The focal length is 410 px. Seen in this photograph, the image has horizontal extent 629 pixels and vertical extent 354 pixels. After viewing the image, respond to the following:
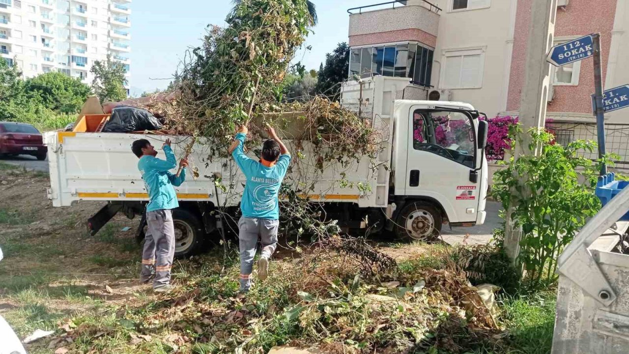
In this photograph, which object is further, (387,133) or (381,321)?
(387,133)

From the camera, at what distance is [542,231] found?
152 inches

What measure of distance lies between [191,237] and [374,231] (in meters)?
2.62

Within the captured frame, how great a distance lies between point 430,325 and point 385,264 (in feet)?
3.74

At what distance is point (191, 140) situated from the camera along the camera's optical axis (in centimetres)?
466

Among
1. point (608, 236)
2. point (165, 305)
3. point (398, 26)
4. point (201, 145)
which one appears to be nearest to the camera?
point (608, 236)

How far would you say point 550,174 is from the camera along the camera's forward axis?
12.5ft

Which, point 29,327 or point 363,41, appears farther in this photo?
point 363,41

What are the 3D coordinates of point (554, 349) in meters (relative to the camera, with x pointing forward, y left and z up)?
(2.26, -1.34, -0.96)

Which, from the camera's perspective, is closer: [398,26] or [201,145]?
[201,145]

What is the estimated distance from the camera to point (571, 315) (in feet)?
7.07

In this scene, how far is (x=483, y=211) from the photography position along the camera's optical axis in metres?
6.08

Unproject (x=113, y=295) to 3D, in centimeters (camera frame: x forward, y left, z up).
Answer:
(427, 212, -125)

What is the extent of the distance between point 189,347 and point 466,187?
434 centimetres

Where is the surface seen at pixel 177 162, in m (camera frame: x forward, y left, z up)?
(4.85, 1.64, 0.17)

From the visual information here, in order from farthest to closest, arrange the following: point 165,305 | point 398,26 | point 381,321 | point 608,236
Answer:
point 398,26
point 165,305
point 381,321
point 608,236

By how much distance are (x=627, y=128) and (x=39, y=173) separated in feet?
56.4

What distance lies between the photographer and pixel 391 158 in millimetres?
5742

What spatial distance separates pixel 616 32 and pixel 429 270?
43.2 feet

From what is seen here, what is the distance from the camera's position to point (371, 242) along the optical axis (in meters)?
6.29

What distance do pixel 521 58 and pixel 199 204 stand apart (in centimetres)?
1308

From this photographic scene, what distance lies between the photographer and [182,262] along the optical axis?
515cm

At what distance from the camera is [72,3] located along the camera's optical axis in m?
73.2
